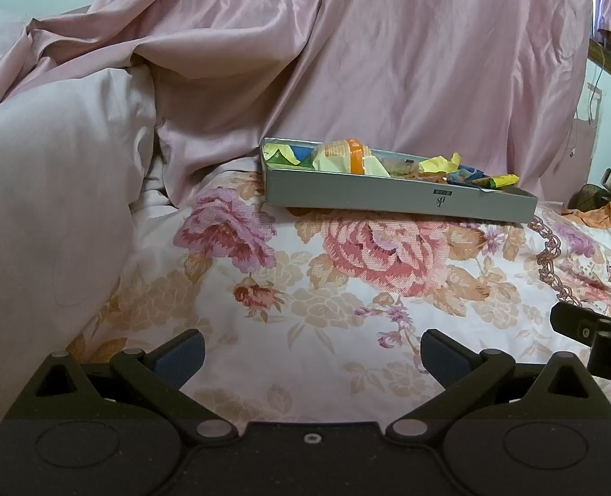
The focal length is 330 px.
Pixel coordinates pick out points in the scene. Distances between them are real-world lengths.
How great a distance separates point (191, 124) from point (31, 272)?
1.069ft

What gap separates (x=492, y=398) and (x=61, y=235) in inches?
8.90

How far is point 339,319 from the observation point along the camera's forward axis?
0.281 m

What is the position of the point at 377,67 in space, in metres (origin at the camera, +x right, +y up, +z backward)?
(0.134, 0.340, -0.555)

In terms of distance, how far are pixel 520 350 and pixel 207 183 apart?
0.383 meters

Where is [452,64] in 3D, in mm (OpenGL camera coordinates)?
(276, 350, -523)

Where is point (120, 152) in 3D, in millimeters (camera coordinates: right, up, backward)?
(-163, 85, -255)

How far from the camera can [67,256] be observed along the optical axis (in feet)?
0.555

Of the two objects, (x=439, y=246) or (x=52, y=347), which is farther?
(x=439, y=246)

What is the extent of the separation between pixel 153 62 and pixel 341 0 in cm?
31.7

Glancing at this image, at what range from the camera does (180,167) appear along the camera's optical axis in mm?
387

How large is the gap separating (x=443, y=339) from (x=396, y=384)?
122mm

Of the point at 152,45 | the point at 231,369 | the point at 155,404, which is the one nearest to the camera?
the point at 155,404

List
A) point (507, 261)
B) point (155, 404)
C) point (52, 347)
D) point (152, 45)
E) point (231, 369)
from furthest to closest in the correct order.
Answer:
point (507, 261), point (152, 45), point (231, 369), point (52, 347), point (155, 404)

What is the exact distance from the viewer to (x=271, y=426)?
6.1 centimetres

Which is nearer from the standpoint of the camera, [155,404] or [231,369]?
[155,404]

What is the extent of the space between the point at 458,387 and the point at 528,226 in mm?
416

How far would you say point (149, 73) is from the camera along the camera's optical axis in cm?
31.4

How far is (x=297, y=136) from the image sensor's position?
1.857ft

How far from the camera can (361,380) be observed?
22.0cm

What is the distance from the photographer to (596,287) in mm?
364

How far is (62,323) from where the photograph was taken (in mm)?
152

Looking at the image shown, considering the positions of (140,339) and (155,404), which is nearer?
(155,404)
